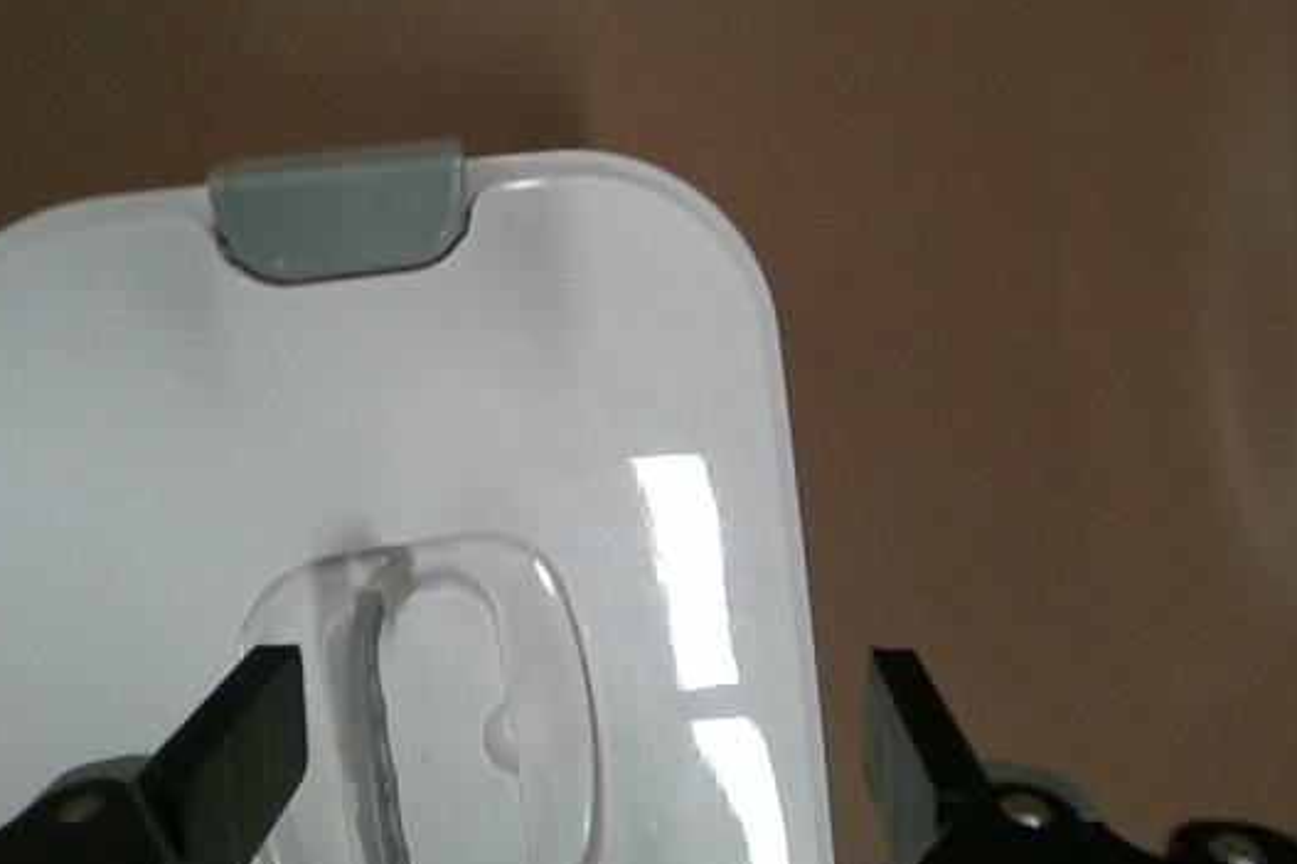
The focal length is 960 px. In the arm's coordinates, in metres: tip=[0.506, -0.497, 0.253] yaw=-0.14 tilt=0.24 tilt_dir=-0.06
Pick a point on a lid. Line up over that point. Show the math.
Lid: at (486, 476)
Going straight down, the gripper lands at: (517, 537)
Error right in the picture ~ -0.008 m
Error up in the picture ~ 0.018 m
Picture right, in the arm's axes = (cos(yaw), sin(yaw)) = (cos(-0.14), sin(-0.14)) = (0.990, -0.140)
Picture up, in the arm's axes = (-sin(yaw), cos(yaw)) = (0.140, 0.990)
Move = error right * picture right + error up * picture up = -0.008 * (0.990, -0.140) + 0.018 * (0.140, 0.990) = (-0.005, 0.019) m
New position = tip + move = (0.506, -0.497) + (-0.005, 0.019) = (0.501, -0.478) m
Distance to move = sqrt((-0.005)**2 + 0.019**2) = 0.01965 m
Lined up already (within 0.02 m)? 0.01965 < 0.02, so yes
